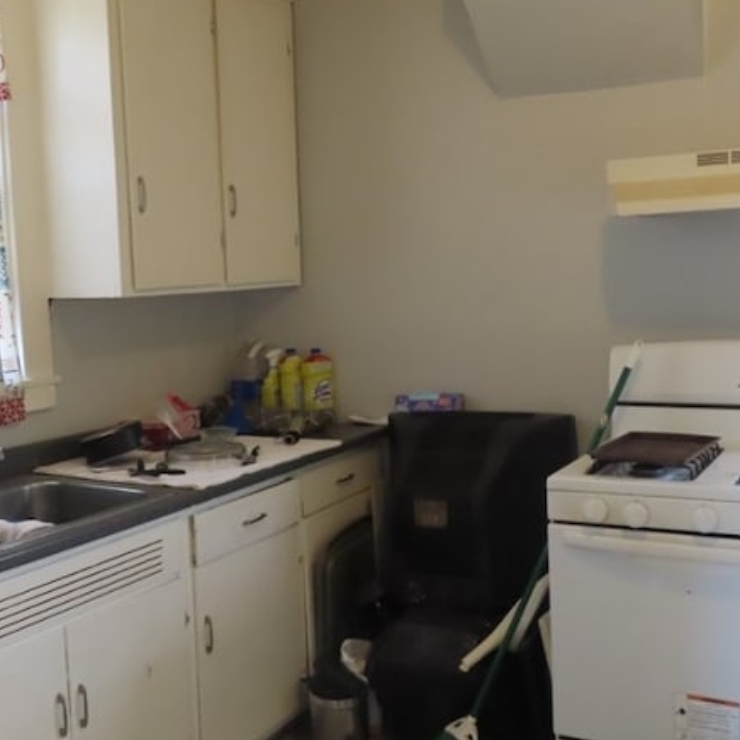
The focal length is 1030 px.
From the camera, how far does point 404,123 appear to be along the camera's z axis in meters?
3.29

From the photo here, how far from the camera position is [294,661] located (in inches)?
117

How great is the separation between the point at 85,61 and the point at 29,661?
1518 mm

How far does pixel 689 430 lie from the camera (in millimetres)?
2765

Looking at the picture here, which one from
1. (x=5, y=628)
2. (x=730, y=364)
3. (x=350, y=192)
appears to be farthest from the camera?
(x=350, y=192)

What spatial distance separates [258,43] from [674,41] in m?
1.27

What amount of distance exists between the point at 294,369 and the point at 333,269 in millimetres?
362

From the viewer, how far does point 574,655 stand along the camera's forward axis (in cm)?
242

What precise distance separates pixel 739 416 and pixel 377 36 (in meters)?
1.64

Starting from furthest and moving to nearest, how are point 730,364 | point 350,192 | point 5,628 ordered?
point 350,192
point 730,364
point 5,628

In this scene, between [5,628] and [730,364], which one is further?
[730,364]

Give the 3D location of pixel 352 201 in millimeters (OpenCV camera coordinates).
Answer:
(-58, -557, 3405)

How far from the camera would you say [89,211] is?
9.11ft

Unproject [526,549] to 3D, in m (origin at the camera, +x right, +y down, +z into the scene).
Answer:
(0.45, 0.52, 2.97)

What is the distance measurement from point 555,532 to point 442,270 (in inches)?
44.7

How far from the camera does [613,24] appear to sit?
109 inches

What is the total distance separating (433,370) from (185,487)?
104cm

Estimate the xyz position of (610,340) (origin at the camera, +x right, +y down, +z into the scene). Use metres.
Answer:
(0.71, -0.09, 3.04)

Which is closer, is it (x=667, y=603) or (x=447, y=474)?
(x=667, y=603)

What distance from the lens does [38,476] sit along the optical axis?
278 centimetres

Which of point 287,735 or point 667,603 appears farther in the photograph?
point 287,735

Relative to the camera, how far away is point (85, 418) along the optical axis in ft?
9.98

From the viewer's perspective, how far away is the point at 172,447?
307cm
